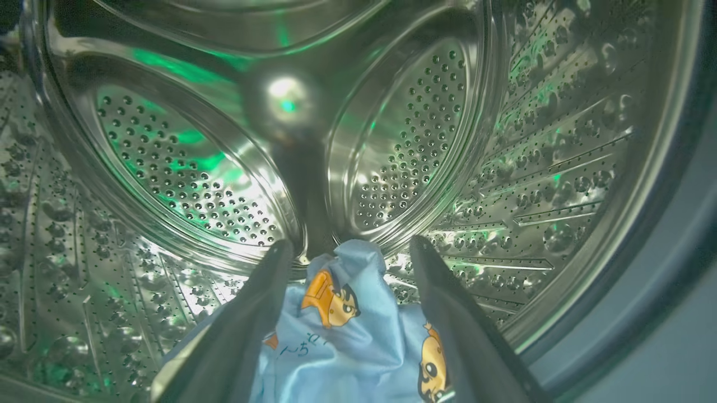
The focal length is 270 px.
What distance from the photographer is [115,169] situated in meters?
0.338

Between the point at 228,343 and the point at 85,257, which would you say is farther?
the point at 85,257

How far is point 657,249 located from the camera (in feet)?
0.301

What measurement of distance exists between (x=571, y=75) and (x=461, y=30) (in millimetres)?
141

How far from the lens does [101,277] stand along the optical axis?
279mm

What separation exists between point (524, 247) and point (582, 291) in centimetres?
16.8

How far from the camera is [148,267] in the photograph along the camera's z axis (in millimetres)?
330

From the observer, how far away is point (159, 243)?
365 mm

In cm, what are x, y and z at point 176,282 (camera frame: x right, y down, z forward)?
(-23.3, 8.8, 34.5)

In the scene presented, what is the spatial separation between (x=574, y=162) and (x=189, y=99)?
40.2 cm

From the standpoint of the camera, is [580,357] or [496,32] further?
[496,32]

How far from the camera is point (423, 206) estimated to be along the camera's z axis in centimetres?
42.9

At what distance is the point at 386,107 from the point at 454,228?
18.5cm

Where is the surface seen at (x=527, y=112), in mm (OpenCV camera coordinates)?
(186, -112, 297)

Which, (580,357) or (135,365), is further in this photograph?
(135,365)

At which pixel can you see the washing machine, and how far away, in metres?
[185, 168], 0.353 metres

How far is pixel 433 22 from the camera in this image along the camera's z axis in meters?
0.312

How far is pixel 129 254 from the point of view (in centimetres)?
32.0
